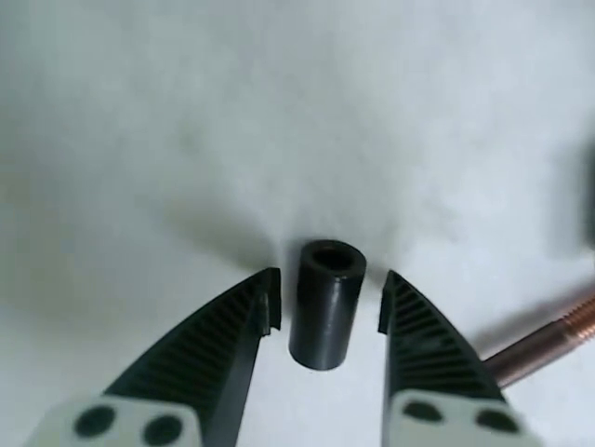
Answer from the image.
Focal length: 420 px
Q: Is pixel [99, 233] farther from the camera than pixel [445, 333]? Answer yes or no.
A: yes
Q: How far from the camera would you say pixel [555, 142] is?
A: roughly 0.10 m
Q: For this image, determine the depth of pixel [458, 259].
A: roughly 0.12 m
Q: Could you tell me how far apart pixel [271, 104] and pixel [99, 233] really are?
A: roughly 0.06 m
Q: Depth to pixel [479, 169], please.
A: roughly 0.11 m
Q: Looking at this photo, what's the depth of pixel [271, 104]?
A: roughly 0.10 m
